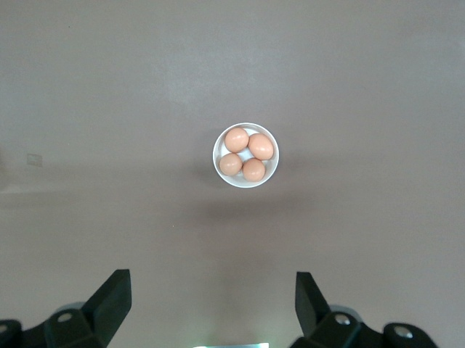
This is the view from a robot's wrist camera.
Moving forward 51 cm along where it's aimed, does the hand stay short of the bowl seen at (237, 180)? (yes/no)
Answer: no
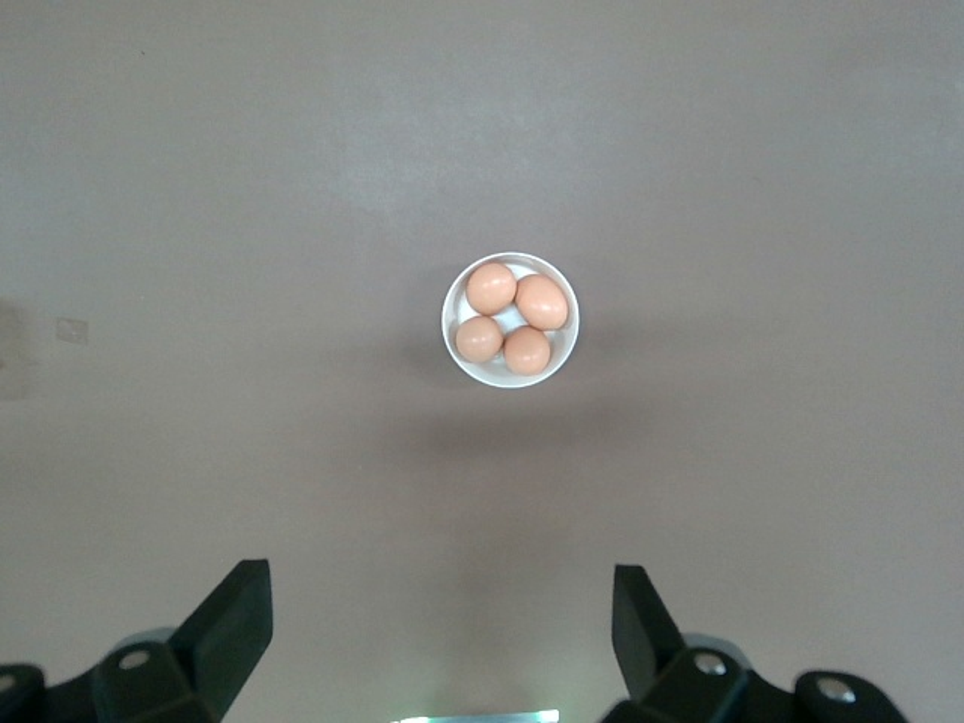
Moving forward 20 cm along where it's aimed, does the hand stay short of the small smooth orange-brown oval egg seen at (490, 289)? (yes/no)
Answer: yes
